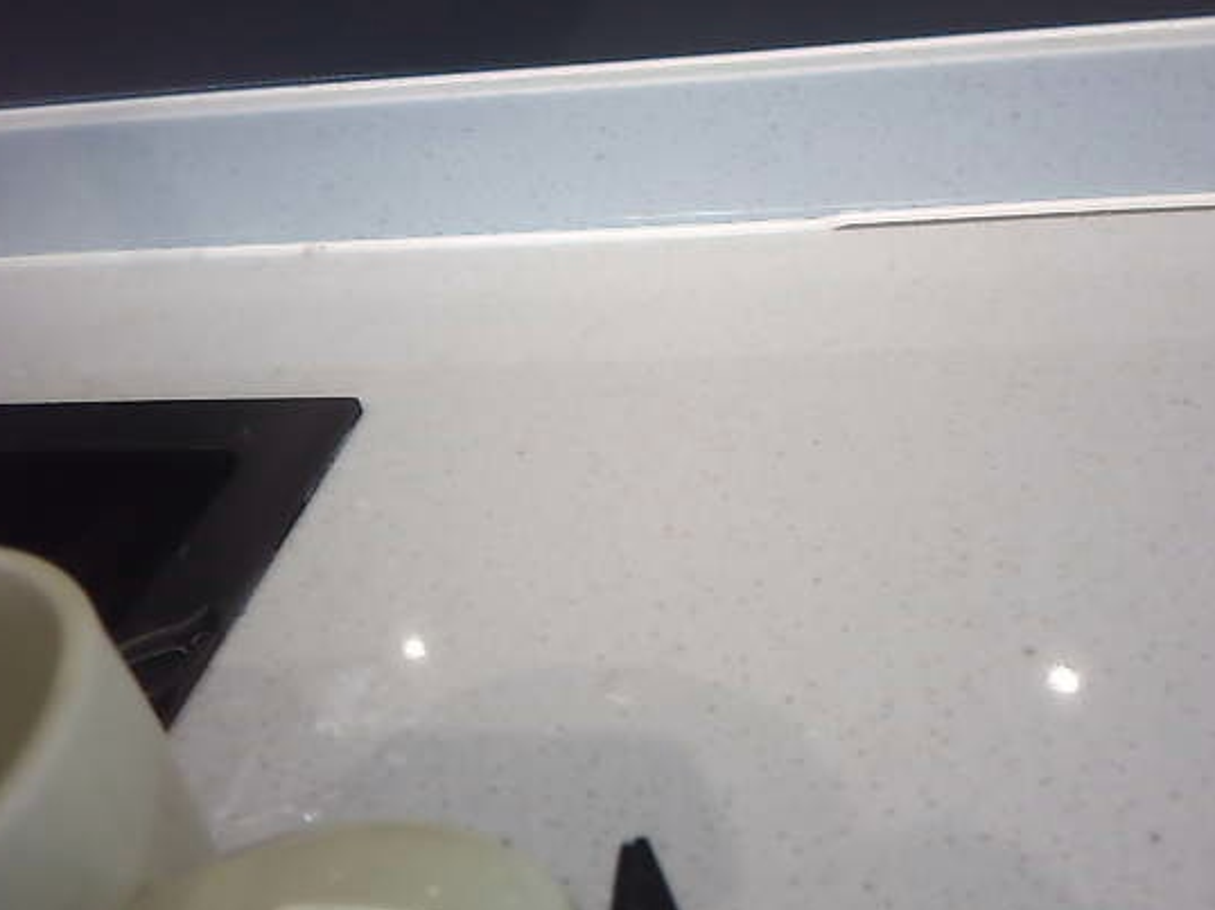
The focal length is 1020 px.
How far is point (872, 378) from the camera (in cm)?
28.3
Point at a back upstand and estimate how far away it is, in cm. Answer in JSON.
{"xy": [660, 161], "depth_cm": 35.2}
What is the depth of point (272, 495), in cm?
26.5
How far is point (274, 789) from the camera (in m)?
0.197
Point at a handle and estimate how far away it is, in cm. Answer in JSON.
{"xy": [364, 906], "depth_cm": 7.7}
